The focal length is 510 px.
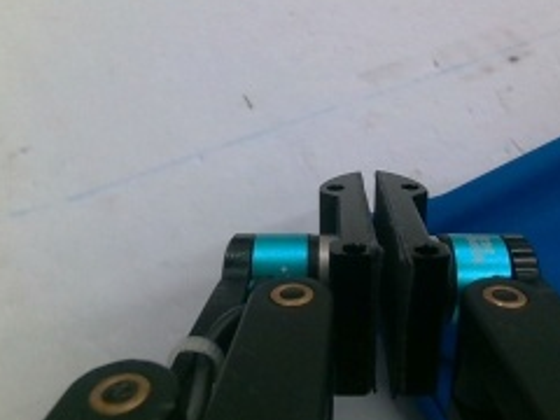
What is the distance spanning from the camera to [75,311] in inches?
4.47

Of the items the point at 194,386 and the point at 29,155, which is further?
the point at 29,155

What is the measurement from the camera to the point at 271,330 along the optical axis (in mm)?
67

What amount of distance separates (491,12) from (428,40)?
0.034 metres

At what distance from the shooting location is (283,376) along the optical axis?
5.9 cm

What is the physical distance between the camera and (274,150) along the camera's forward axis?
0.461 feet

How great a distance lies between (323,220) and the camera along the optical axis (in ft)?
0.335

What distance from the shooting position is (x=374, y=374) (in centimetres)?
8.7

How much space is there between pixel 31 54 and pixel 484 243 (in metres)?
0.135

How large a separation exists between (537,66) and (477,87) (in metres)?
0.028

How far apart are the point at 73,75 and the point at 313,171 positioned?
0.243 ft

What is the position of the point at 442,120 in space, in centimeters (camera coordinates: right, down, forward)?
(5.0, -2.8, 15.2)

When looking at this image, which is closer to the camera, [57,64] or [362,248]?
[362,248]

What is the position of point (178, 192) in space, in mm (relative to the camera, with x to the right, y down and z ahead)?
(-25, -4, 131)

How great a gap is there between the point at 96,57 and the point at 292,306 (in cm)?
11.5

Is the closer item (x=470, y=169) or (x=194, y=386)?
(x=194, y=386)

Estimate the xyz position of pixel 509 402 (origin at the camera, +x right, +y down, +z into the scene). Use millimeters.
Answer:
(28, 23, 59)

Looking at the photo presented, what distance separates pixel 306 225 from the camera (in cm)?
12.9

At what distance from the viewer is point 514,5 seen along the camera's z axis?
0.186 metres

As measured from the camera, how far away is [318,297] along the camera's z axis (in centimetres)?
7.4

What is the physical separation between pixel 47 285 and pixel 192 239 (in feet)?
0.107

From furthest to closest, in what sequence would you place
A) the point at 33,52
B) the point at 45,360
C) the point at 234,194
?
1. the point at 33,52
2. the point at 234,194
3. the point at 45,360

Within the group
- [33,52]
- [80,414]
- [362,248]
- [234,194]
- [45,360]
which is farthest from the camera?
[33,52]
